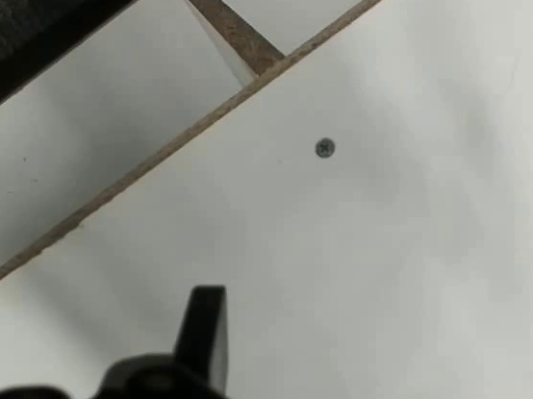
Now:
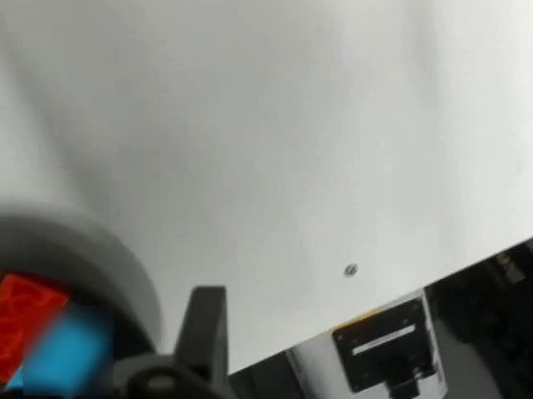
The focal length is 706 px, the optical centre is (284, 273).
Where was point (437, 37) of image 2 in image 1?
out of view
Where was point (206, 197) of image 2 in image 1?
out of view
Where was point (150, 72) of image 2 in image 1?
[287, 336]
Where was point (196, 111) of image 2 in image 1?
[339, 359]
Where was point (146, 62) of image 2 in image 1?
[282, 328]
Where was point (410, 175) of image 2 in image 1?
out of view
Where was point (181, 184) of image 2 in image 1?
out of view
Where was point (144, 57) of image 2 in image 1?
[280, 324]
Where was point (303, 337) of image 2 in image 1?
out of view
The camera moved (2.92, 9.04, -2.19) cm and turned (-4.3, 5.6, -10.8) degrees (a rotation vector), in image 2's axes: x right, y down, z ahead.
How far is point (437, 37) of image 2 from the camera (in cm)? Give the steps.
Match in image 1: out of view, so can't triangulate
Depth: about 33.4 cm
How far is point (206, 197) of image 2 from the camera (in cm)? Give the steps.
Match in image 1: out of view, so can't triangulate
Depth: about 35.1 cm
